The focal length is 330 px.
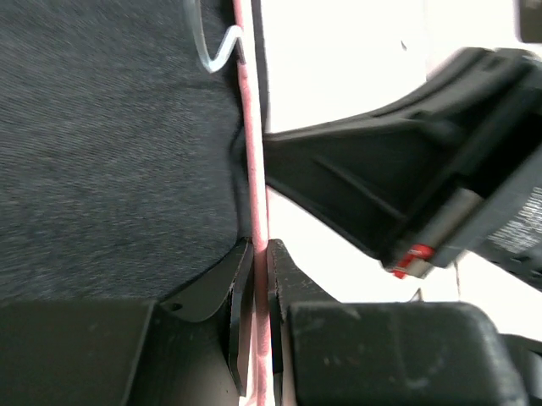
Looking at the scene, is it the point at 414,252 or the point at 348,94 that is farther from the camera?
the point at 348,94

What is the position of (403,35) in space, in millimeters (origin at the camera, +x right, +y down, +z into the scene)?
(174, -230, 439)

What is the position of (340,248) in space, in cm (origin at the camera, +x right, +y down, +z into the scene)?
(5.8, 3.4, 28.3)

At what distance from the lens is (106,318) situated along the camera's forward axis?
3.3cm

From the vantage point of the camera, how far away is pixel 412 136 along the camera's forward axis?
14.4 cm

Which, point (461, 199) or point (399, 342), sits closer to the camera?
point (399, 342)

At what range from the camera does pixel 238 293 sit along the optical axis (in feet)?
0.277

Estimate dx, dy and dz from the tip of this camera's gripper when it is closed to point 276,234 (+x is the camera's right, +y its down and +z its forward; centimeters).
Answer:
(0.8, 0.1, 6.2)

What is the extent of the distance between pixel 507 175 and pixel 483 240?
0.132 feet

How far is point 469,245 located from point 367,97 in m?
0.237

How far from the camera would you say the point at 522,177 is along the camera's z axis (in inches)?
5.10

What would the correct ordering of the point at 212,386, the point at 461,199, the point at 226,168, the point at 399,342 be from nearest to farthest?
the point at 399,342 → the point at 212,386 → the point at 461,199 → the point at 226,168

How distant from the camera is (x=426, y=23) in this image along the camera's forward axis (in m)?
0.538

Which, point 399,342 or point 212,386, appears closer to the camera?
point 399,342

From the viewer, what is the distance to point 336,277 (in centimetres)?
27.6

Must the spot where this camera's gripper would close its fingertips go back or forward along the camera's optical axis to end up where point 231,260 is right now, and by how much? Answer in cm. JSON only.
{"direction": "back", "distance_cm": 3.6}

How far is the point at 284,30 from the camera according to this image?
0.231 m

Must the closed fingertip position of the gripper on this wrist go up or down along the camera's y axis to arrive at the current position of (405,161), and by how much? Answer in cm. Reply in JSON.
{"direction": "up", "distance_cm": 3.7}

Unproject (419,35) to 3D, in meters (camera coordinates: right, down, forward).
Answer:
(0.220, -0.260, 0.494)

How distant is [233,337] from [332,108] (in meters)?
0.245

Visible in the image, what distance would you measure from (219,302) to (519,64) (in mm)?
139

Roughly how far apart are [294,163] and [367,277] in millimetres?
204

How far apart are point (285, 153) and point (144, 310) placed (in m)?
0.130

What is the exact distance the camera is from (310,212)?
0.543 feet

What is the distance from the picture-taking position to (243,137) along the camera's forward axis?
16.5 cm

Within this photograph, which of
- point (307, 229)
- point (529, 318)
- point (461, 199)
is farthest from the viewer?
point (529, 318)

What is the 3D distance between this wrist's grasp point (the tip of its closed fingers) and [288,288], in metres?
0.064
